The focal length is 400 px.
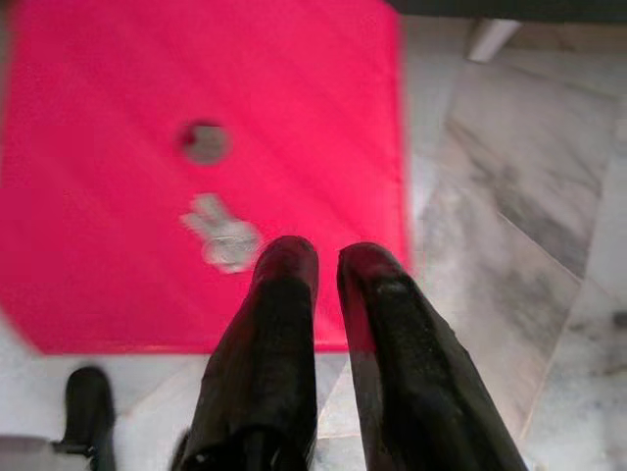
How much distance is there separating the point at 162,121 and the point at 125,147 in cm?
2.8

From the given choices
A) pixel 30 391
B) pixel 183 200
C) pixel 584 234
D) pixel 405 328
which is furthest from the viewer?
pixel 584 234

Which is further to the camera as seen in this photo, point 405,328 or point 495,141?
point 495,141

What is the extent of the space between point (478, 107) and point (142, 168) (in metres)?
0.699

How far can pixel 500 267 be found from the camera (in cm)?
70.3

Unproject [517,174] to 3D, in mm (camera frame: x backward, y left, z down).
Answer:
(-742, -384, -105)

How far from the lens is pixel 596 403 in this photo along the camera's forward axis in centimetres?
67.9

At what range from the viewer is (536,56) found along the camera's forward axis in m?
0.819

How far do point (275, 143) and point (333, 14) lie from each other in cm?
10.3

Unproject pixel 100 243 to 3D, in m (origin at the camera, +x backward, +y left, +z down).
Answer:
(-0.241, 0.129, 0.008)

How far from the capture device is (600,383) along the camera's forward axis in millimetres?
685

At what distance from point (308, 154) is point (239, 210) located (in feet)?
0.186

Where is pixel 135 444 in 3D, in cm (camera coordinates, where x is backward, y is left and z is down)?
(-61.9, 27.7, 33.5)

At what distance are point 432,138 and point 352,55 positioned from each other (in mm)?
509

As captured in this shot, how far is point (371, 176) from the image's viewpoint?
256 mm

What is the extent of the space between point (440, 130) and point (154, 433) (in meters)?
0.714

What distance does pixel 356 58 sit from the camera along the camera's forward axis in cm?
27.0

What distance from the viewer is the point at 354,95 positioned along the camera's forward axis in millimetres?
265

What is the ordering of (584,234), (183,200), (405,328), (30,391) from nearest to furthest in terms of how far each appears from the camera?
(405,328), (183,200), (30,391), (584,234)

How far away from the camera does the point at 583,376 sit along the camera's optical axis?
684 millimetres

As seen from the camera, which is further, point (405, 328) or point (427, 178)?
point (427, 178)

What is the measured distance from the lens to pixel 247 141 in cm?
25.6
